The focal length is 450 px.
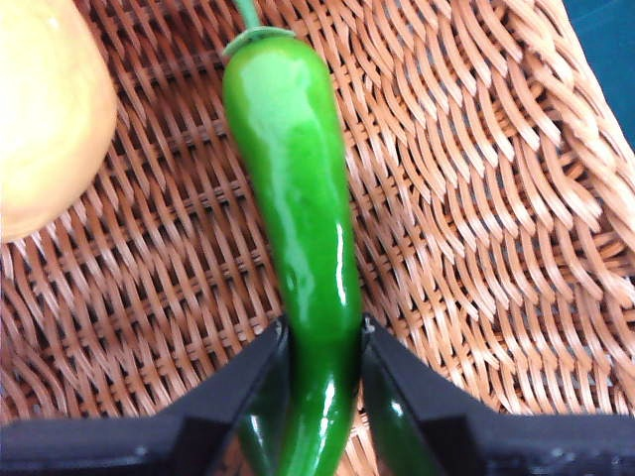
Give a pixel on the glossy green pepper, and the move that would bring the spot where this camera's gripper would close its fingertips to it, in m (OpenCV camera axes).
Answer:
[299,219], offset (-0.006, -0.032, -0.021)

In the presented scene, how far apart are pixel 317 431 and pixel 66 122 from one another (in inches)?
3.95

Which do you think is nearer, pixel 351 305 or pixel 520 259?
pixel 351 305

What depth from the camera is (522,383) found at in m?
0.153

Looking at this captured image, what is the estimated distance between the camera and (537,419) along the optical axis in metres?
0.063

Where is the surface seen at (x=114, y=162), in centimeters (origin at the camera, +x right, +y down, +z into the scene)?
(-7.1, -2.6, 15.2)

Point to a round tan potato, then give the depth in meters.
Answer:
(45, 110), 0.109 meters

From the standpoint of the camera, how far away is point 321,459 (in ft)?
0.386

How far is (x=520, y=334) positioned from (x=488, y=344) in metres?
0.011

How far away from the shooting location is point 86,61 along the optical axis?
0.383 feet

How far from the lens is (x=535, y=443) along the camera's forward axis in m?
0.062

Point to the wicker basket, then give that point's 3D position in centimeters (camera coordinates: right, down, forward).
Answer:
(476, 198), at (5.0, -1.3, 15.0)

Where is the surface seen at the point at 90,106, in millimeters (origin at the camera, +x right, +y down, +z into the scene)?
(-61, -34, 118)

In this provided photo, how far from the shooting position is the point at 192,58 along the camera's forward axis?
158 millimetres

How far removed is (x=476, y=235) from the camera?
152 mm

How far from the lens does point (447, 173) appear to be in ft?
0.502

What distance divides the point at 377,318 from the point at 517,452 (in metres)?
0.092

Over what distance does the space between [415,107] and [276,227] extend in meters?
0.073

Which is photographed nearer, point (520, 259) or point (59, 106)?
point (59, 106)
